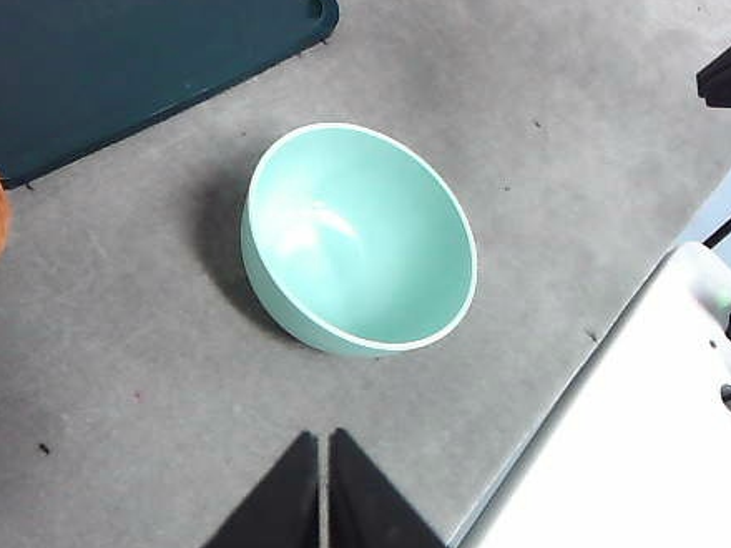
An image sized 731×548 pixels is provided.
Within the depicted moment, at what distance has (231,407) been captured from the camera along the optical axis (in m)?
0.34

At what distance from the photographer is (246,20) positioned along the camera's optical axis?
1.480ft

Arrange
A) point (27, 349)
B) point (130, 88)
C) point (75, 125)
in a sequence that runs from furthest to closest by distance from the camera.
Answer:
point (130, 88), point (75, 125), point (27, 349)

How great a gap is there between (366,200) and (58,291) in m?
0.17

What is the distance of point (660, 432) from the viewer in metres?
0.47

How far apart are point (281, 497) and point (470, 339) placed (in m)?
0.34

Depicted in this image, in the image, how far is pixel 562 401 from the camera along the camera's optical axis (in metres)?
0.45

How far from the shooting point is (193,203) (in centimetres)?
38.2

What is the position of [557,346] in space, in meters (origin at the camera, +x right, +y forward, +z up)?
(0.114, 0.457, -0.043)

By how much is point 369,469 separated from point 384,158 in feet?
0.99

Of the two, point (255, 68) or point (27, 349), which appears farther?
point (255, 68)

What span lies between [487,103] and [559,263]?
0.12 m

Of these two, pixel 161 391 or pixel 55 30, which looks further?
pixel 55 30

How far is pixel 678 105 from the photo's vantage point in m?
0.64

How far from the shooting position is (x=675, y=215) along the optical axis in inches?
22.55

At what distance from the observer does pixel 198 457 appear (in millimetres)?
326

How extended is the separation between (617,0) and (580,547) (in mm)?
480

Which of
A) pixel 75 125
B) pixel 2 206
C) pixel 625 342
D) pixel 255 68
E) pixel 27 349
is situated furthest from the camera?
pixel 625 342

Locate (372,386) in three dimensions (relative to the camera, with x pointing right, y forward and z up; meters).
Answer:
(0.004, 0.386, -0.057)

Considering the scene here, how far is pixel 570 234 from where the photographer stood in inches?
19.97

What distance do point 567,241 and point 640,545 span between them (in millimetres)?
189

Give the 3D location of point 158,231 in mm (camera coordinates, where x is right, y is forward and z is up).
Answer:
(-101, 365, 21)

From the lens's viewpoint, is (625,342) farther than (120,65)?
Yes
